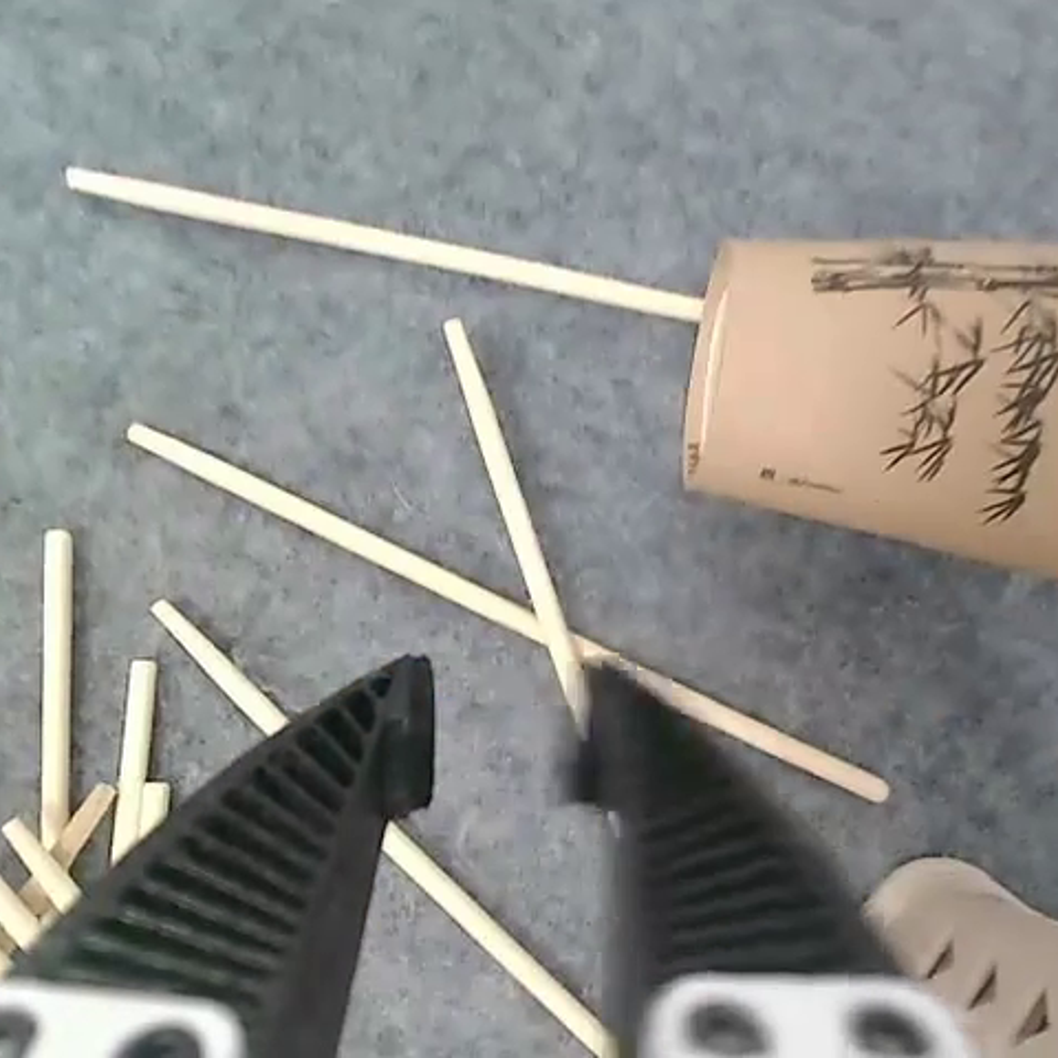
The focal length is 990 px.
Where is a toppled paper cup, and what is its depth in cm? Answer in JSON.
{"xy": [937, 406], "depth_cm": 18.5}
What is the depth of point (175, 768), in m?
0.224
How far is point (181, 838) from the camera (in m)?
0.096
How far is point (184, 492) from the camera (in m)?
0.231
